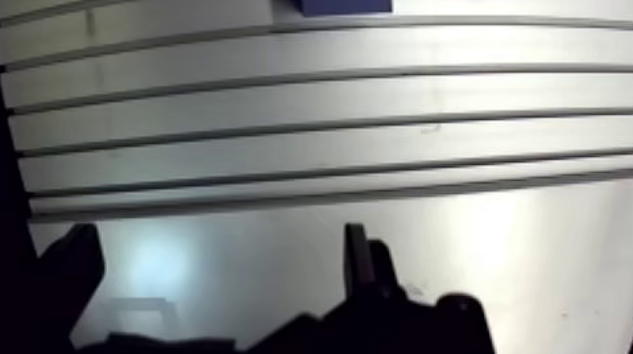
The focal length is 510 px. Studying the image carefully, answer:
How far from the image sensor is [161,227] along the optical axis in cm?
52.5

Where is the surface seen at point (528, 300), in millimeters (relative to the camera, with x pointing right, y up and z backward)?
(265, -154, -580)

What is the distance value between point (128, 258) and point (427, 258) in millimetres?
337

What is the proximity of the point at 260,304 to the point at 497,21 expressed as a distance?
40.3 cm

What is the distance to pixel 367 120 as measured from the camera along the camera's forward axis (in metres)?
0.509

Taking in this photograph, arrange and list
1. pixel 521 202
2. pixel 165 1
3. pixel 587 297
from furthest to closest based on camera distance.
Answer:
1. pixel 587 297
2. pixel 521 202
3. pixel 165 1

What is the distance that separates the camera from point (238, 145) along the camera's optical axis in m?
0.510

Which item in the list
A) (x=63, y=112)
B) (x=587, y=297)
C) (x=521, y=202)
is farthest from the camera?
(x=587, y=297)

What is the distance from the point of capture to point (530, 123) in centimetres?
51.1

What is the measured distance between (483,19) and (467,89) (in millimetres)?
74

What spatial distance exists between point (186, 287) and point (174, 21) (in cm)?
29.1

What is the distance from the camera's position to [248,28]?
472 mm

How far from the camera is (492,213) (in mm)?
537

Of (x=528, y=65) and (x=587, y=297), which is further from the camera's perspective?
(x=587, y=297)

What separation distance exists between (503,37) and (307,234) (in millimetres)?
290

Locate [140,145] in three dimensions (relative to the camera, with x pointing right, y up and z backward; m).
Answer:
(-0.184, 0.032, -0.507)

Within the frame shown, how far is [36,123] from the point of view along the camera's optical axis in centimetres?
49.1

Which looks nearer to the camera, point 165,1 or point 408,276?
point 165,1

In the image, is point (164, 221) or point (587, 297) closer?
point (164, 221)

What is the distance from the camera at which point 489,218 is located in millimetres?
538

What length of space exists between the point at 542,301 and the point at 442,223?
7.41 inches

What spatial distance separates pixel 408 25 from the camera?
1.553 ft

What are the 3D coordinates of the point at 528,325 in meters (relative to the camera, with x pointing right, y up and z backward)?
(0.274, -0.191, -0.593)
